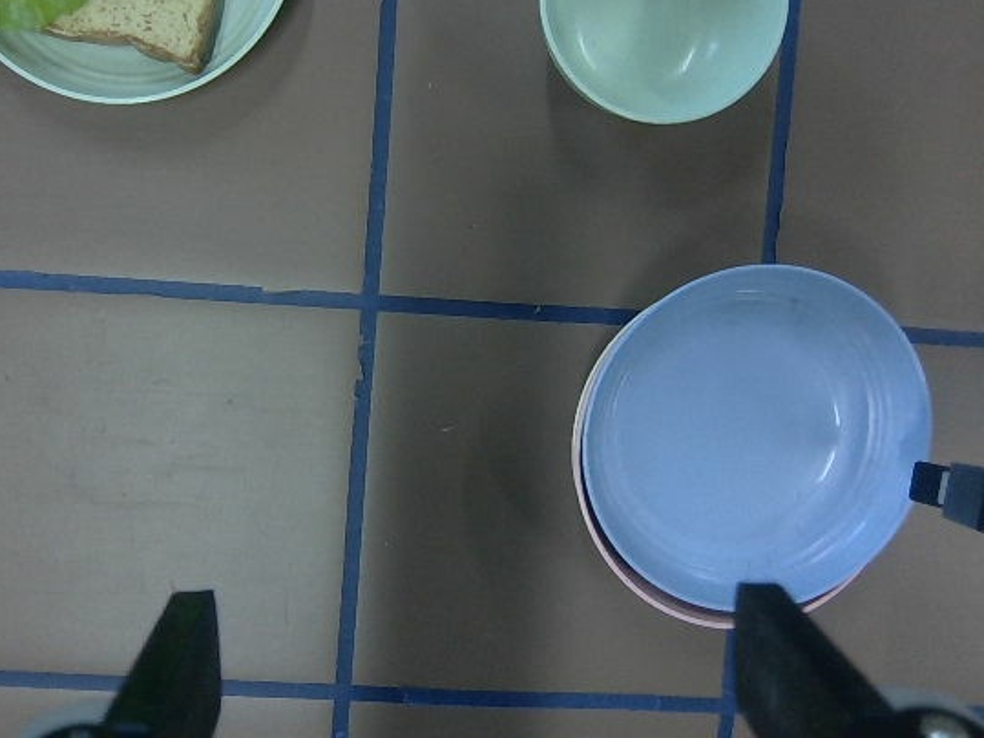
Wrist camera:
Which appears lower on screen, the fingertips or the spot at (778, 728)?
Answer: The spot at (778, 728).
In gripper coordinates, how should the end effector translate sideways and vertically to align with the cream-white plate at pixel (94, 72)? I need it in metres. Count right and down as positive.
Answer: [-0.193, -0.152]
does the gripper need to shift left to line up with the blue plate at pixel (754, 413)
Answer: No.
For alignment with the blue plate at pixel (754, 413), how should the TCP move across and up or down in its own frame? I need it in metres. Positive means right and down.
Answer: [0.198, 0.050]
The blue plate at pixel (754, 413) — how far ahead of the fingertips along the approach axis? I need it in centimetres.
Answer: 35.4
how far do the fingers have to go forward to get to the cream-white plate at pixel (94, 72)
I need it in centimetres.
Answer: 34.4
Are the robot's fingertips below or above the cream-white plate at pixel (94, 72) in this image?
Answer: Below.
